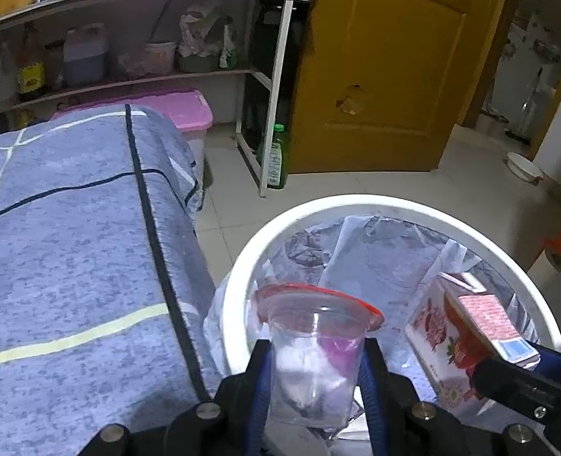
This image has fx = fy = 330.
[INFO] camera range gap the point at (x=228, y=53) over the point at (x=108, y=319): 88.3 cm.
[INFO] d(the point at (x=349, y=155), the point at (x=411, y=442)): 131.9 cm.
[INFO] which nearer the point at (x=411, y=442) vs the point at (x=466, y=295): The point at (x=411, y=442).
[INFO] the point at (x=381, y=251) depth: 28.6 cm.
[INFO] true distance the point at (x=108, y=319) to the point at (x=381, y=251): 22.9 cm.
